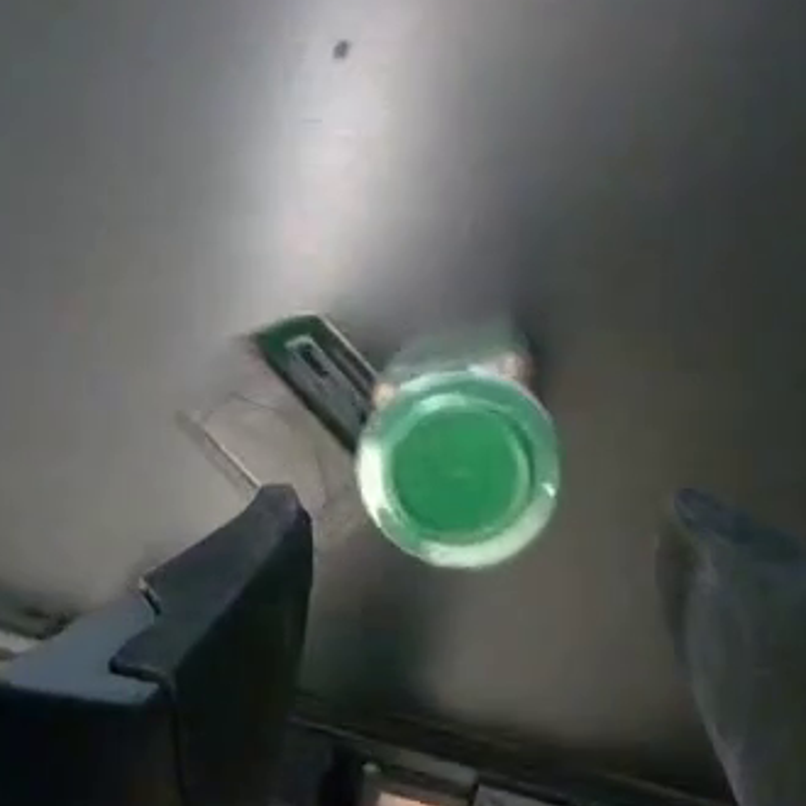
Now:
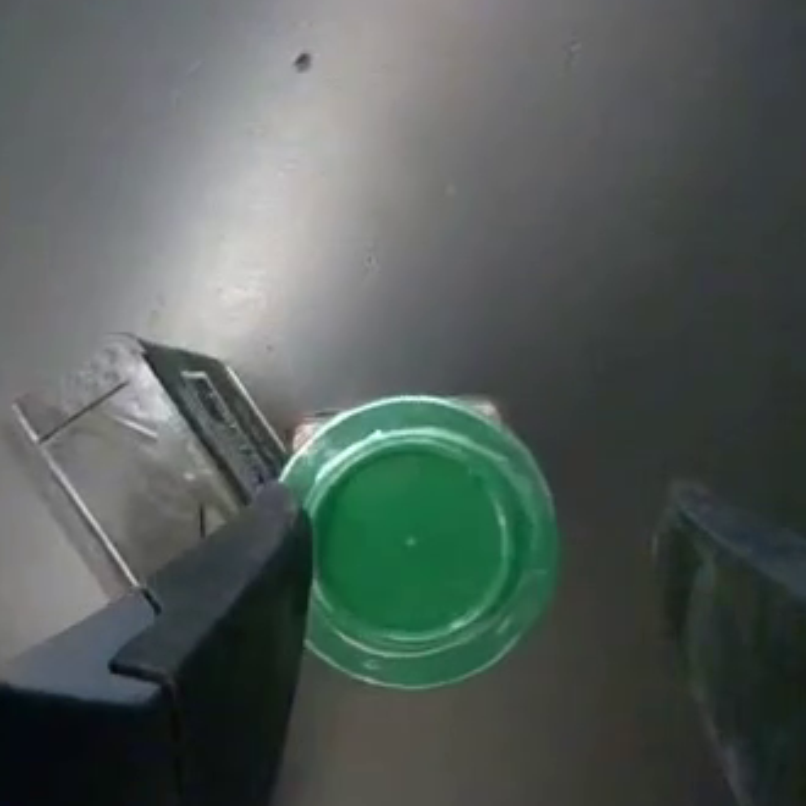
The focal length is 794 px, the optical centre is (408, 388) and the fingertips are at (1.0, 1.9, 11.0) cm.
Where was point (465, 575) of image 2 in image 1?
[504, 499]
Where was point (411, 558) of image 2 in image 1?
[460, 484]
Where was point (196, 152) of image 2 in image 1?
[266, 145]
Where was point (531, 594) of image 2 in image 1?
[545, 500]
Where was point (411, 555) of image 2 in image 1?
[459, 483]
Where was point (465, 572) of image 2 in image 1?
[504, 497]
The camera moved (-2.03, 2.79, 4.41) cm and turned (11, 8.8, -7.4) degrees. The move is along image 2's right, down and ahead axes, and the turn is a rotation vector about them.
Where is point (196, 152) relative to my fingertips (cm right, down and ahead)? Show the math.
Match in image 1: (266, 145)
Lens distortion: small
Corrected for the turn = (266, 145) rotated by (-11, -8.8, 7.4) degrees = (168, 275)
Shift in y = 275 - 152 = 123 px
Pixels from centre = 275 - 388 = -113 px
Depth = (focal length × move down - pixels from centre × move ahead) / shift = (794 × 2.79 - (-113) × 4.41) / 123 = (2215.26 - (-498.33)) / 123 = 2713.59 / 123 = 22.1 cm
Right of the camera = (x - centre x) × depth / focal length = (196 - 408) × 22.1 / 794 = -5.9 cm
Down from the camera = (y - centre y) × depth / focal length = (152 - 388) × 22.1 / 794 = -6.6 cm
Offset = (right, down, depth) - fingertips = (-5.9, -6.6, 22.1) - (1.0, 1.9, 11.0) = (-6.9, -8.5, 11.1) cm
Between the fingers? no
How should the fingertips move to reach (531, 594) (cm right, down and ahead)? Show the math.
Match in image 1: (545, 500)
Lens distortion: small
Corrected for the turn = (545, 500) rotated by (-11, -8.8, 7.4) degrees = (399, 669)
Shift in x = 399 - 531 = -132 px
Pixels from centre = 399 - 408 = -9 px
Depth = (focal length × move right - pixels from centre × move ahead) / shift = (794 × (-2.03) - (-9) × 4.41) / (-132) = (-1611.82 - (-39.69)) / (-132) = -1572.13 / (-132) = 11.9 cm
Right of the camera = (x - centre x) × depth / focal length = (531 - 408) × 11.9 / 794 = 1.8 cm
Down from the camera = (y - centre y) × depth / focal length = (594 - 388) × 11.9 / 794 = 3.1 cm
Offset = (right, down, depth) - fingertips = (1.8, 3.1, 11.9) - (1.0, 1.9, 11.0) = (0.8, 1.2, 0.9) cm
Between the fingers? maybe
